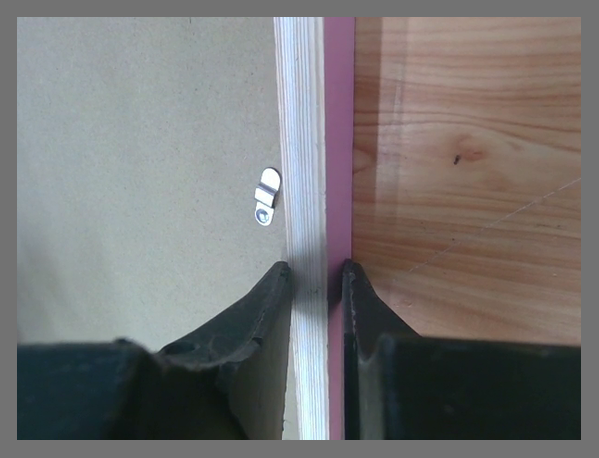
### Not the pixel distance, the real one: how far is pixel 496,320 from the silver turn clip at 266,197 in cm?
9.2 cm.

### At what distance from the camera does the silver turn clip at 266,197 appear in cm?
15.3 cm.

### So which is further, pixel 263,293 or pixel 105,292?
Pixel 105,292.

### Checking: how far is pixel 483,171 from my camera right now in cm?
11.2 cm.

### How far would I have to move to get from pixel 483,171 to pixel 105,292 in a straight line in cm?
22.5 cm.

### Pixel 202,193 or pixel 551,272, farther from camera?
Pixel 202,193.

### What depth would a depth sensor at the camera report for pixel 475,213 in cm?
11.8 cm.

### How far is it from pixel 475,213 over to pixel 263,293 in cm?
6.8 cm.

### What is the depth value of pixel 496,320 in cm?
12.8 cm.

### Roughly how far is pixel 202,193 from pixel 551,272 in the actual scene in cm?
13.3 cm.

